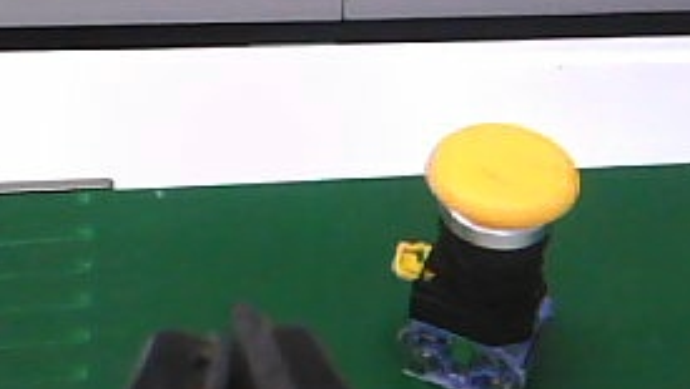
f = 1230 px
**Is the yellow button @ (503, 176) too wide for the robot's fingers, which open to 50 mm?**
no

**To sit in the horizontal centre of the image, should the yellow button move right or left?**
left

